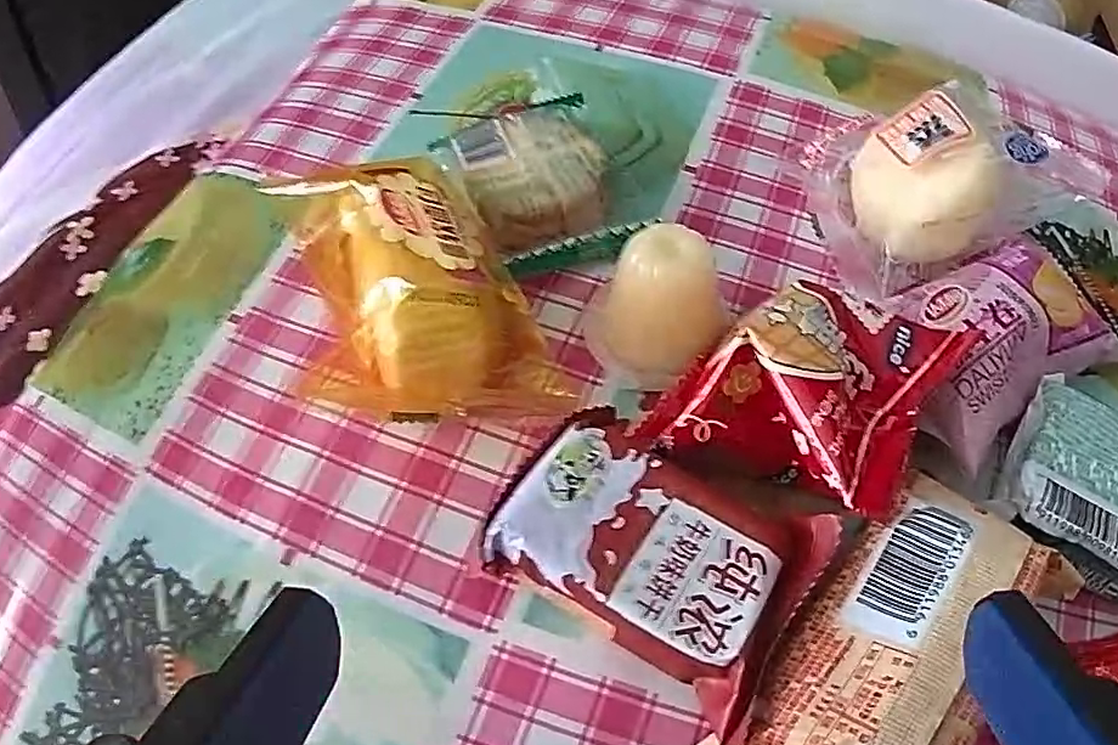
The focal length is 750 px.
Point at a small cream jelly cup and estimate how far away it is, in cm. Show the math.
Pixel: (661, 308)
Endpoints: (602, 360), (711, 252)
Span in the image = √((711 − 602)² + (360 − 252)²) = 153 px
Real span ≈ 4.7 cm
Depth = focal length × real span ÷ span in the image = 750 × 4.7 ÷ 153 = 23.0 cm
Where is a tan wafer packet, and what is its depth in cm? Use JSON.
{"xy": [876, 684], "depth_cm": 15.2}
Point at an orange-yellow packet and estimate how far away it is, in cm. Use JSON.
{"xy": [413, 295], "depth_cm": 17.7}
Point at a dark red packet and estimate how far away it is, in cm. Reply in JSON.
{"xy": [661, 575], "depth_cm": 16.9}
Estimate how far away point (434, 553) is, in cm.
19.2
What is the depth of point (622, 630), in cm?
16.9
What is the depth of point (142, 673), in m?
0.16
